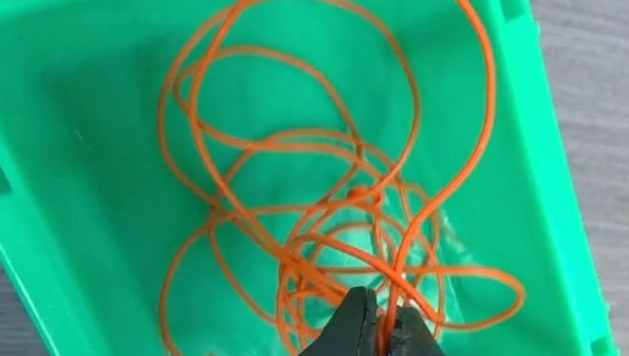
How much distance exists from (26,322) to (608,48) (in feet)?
0.726

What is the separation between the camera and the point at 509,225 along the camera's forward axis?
164 mm

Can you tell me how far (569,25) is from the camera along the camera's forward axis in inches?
8.92

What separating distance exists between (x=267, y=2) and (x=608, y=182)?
0.145 metres

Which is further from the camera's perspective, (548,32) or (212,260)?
(548,32)

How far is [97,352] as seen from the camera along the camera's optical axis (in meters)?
0.132

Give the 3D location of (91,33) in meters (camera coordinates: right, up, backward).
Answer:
(-0.056, 0.036, -0.172)

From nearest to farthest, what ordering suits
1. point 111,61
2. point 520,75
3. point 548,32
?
point 520,75
point 111,61
point 548,32

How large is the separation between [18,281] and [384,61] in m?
0.129

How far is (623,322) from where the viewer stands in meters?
0.241

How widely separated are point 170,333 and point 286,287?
1.53 inches

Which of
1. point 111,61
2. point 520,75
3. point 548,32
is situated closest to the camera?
point 520,75

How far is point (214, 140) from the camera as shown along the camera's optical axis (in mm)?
198

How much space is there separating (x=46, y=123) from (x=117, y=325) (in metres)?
0.053

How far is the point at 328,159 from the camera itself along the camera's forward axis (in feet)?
0.677

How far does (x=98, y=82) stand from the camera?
0.189m

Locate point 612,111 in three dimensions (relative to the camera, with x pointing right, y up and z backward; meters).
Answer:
(0.116, 0.026, -0.233)

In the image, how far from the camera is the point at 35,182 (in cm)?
13.2

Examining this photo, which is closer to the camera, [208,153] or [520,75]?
[520,75]

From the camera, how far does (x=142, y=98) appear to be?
0.631 ft

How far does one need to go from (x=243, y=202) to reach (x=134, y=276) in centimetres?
3.9

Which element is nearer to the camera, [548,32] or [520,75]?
[520,75]

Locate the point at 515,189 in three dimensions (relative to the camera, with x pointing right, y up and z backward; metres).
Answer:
(0.051, -0.003, -0.155)
